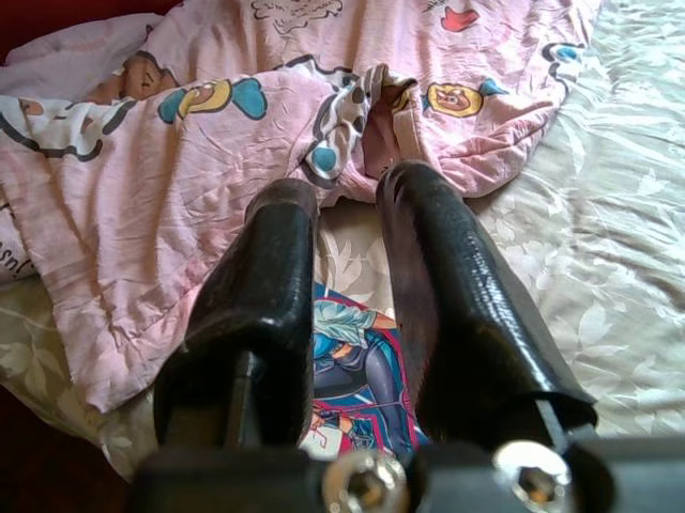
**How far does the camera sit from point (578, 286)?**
Approximately 0.421 meters.

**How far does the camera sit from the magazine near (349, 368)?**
Approximately 0.363 meters.

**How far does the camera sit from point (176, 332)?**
Approximately 0.385 meters.

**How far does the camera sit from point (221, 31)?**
Approximately 0.647 meters.

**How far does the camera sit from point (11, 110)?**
Approximately 0.465 meters.

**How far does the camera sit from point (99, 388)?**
Approximately 0.347 meters.

